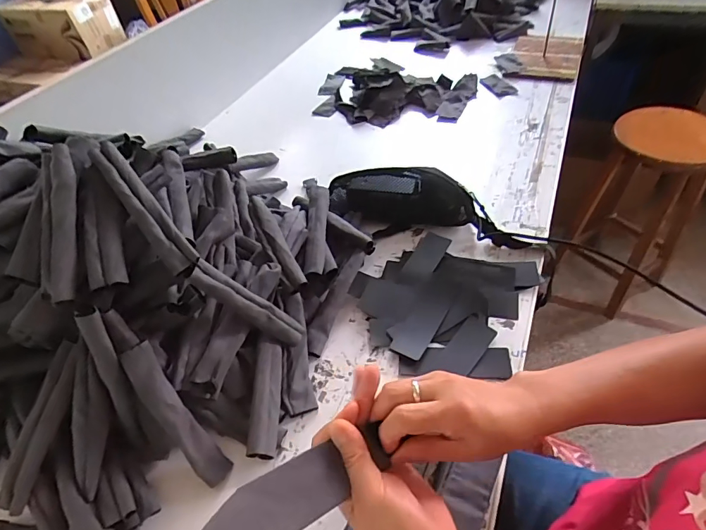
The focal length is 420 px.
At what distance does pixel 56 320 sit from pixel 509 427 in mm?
454

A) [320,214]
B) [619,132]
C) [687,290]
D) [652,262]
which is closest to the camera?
[320,214]

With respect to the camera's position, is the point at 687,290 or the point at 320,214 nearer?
the point at 320,214

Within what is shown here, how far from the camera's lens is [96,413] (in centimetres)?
48.1

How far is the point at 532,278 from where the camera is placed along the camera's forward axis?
0.67 metres

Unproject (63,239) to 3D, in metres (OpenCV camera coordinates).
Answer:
(-0.314, -0.028, 0.460)

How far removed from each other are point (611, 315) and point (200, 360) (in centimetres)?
145.5

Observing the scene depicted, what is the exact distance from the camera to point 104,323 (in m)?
0.45

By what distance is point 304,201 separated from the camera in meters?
0.78

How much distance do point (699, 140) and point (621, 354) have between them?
1.12 meters

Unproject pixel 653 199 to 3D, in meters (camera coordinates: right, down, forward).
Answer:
(1.103, -0.242, 1.556)

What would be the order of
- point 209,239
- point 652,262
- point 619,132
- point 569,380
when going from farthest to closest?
point 652,262
point 619,132
point 209,239
point 569,380

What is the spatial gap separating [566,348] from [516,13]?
3.670 feet

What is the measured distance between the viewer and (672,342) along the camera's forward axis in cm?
38.9

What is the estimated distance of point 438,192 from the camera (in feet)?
2.48

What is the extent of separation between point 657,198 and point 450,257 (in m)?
1.28

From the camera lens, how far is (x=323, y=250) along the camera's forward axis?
0.67 meters

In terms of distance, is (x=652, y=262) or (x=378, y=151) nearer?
(x=378, y=151)

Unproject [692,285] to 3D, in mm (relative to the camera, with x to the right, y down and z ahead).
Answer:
(1272, 78, 1586)

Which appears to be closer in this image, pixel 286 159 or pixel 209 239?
pixel 209 239

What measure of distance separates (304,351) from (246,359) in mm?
79

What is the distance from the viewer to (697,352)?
37.0 centimetres

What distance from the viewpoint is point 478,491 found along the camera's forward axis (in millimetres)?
445
